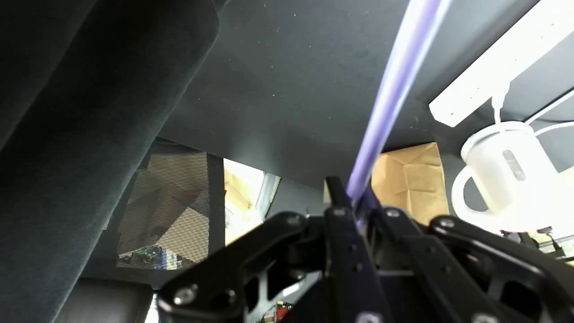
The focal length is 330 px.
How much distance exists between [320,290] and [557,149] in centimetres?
85.7

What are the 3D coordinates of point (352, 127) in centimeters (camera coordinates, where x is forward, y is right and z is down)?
(66.9, 13.0, -7.3)

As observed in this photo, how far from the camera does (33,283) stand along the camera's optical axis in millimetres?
154

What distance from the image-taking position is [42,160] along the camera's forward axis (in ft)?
0.517

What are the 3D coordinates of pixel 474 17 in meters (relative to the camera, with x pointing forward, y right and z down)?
(0.490, 0.277, -0.217)

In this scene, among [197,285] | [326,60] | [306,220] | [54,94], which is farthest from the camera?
[326,60]

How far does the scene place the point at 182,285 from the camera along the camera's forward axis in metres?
0.088

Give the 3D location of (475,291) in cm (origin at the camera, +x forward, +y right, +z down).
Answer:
(7.8, 4.4, 3.1)

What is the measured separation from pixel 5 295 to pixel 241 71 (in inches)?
18.82

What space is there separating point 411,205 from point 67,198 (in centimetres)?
53.4

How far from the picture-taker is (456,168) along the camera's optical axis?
753 mm

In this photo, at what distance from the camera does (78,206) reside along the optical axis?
0.570 ft

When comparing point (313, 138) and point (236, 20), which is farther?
point (313, 138)

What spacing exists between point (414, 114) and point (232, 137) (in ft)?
1.218

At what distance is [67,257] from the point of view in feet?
0.563

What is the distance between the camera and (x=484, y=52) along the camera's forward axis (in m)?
0.533

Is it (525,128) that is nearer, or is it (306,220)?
(306,220)

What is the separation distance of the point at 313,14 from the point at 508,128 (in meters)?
0.455

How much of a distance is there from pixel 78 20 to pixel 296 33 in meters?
0.387

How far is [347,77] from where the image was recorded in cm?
57.4

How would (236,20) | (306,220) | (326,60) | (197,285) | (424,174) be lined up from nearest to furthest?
(197,285)
(306,220)
(236,20)
(326,60)
(424,174)

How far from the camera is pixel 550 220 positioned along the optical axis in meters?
0.596

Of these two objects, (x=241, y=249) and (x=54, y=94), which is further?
(x=54, y=94)
